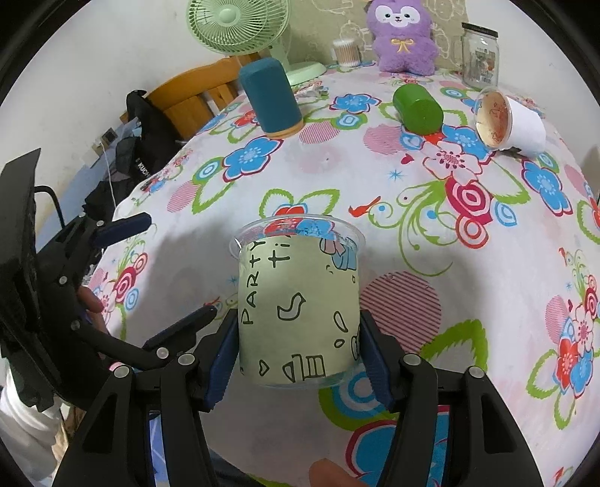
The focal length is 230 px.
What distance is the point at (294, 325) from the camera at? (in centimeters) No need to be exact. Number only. 9
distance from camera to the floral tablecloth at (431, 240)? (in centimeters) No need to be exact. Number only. 15
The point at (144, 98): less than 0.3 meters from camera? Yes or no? no
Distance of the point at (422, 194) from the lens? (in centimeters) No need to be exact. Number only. 17
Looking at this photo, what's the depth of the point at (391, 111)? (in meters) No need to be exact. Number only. 0.25
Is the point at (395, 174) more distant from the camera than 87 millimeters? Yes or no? yes
